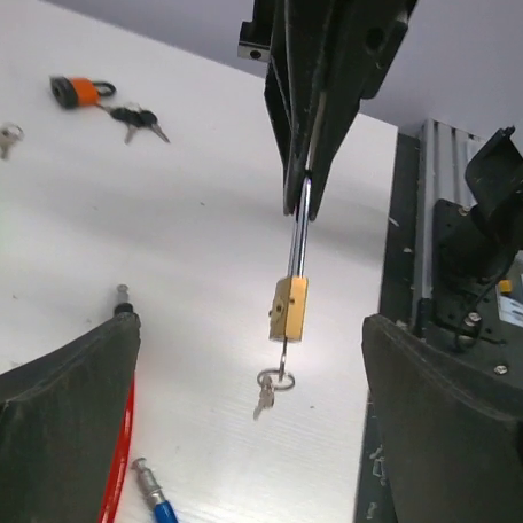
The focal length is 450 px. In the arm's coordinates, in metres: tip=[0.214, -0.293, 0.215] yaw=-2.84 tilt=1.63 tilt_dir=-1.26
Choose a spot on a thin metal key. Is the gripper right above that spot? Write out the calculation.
Thin metal key: pixel (6, 135)
Going straight down, the gripper lands at: (188, 500)
Gap right in the picture ~ -0.232 m
Gap up in the picture ~ 0.336 m
Picture right, in the arm's axes = (cos(yaw), sin(yaw)) = (cos(-2.84), sin(-2.84)) = (-0.955, -0.297)
Picture up, in the arm's axes = (-sin(yaw), cos(yaw)) = (0.297, -0.955)
Move = gap right * picture right + gap up * picture up = -0.232 * (-0.955, -0.297) + 0.336 * (0.297, -0.955) = (0.321, -0.252) m
Target = tip + move = (0.214, -0.293) + (0.321, -0.252) = (0.535, -0.545) m
Distance to move = sqrt(0.321**2 + (-0.252)**2) = 0.408 m
Lined up (within 0.02 m)? 0.408 >= 0.02, so no
